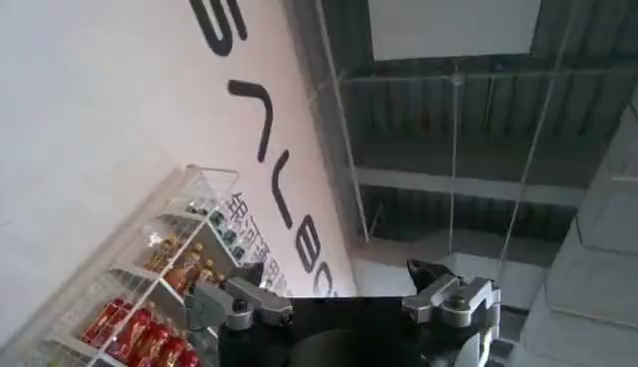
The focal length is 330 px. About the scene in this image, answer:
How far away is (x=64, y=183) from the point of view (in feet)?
3.300

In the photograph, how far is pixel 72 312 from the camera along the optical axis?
1.012 m

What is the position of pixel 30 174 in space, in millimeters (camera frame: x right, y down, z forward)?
(-837, -41, 923)

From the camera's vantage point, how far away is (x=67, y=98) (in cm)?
99.0

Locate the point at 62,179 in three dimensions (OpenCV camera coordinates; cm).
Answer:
(-80.6, -2.9, 99.9)

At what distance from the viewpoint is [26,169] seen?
915 millimetres

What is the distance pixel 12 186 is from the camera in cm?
89.0

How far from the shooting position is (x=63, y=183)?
100.3 cm

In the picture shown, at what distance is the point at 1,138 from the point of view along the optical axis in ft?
2.825

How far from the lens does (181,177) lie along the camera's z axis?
4.690 ft

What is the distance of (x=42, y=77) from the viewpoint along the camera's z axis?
92.9 centimetres

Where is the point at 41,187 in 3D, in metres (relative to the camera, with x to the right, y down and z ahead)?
(-0.831, -0.001, 0.951)
